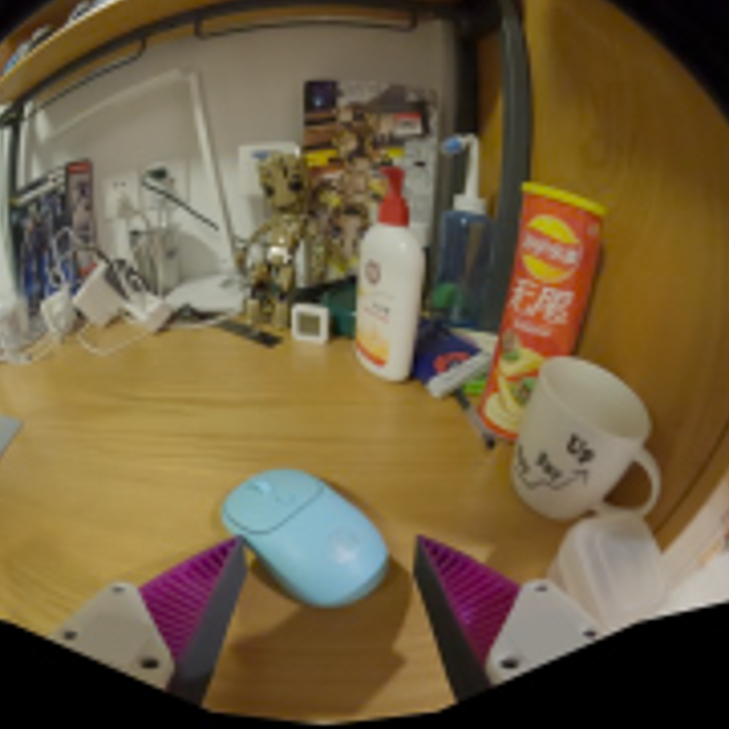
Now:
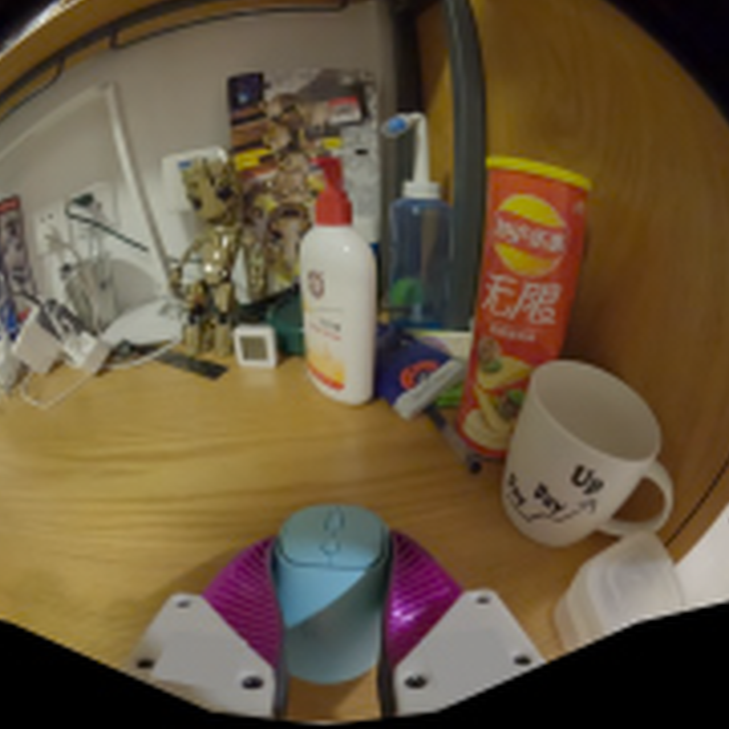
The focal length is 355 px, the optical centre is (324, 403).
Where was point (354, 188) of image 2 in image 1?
[411, 196]
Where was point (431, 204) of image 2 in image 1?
[477, 218]
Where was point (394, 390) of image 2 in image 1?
[428, 373]
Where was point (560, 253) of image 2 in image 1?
[573, 265]
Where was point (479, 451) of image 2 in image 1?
[495, 431]
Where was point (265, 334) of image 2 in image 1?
[320, 313]
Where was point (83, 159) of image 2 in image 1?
[159, 136]
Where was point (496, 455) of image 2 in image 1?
[509, 436]
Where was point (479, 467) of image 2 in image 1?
[494, 444]
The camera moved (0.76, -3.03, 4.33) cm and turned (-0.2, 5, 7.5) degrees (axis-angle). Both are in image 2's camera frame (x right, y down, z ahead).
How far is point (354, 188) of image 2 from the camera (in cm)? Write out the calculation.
Match in image 1: (411, 196)
Lens distortion: too large to triangulate
Depth: about 40.2 cm
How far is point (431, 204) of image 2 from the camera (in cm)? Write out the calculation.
Match in image 1: (477, 218)
Lens distortion: too large to triangulate
Depth: about 31.0 cm
